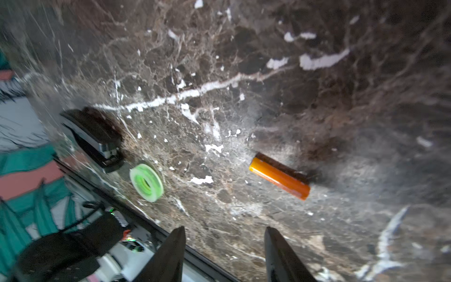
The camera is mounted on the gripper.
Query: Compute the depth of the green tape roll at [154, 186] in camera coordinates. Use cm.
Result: 20.1 cm
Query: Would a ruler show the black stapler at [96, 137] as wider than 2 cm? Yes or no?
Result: Yes
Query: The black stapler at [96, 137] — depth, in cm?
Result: 19.3 cm
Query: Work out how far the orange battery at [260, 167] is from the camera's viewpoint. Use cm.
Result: 11.5 cm
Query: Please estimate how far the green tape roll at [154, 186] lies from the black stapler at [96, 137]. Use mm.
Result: 89 mm
